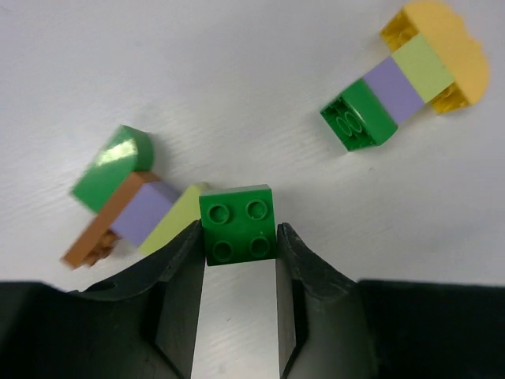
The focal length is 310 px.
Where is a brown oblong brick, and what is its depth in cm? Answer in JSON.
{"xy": [95, 240], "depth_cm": 16.1}
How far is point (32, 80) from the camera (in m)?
0.184
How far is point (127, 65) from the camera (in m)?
0.183
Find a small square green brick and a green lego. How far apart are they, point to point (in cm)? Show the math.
Small square green brick: pixel (416, 58), depth ~ 15.3 cm
Green lego: pixel (237, 215), depth ~ 13.6 cm
Offset in the image plane ~ 11.8 cm
Depth offset = 15.3 - 13.6 = 1.7 cm
Total distance = sqrt(offset in the image plane**2 + depth offset**2) = sqrt(11.8**2 + 1.7**2) = 11.9 cm
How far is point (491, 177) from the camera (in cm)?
18.8
